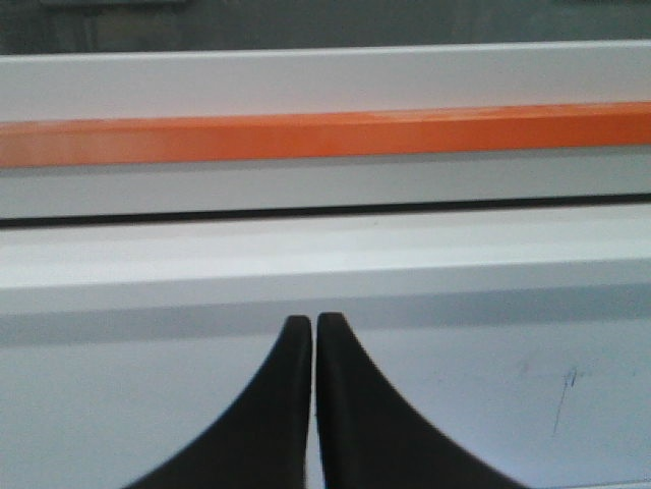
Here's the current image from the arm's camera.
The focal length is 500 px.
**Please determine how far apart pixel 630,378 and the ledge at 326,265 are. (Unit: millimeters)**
Approx. 242 millimeters.

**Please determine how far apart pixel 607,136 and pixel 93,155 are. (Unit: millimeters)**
Approx. 316 millimeters.

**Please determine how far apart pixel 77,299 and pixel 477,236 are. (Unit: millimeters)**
Approx. 247 millimeters.

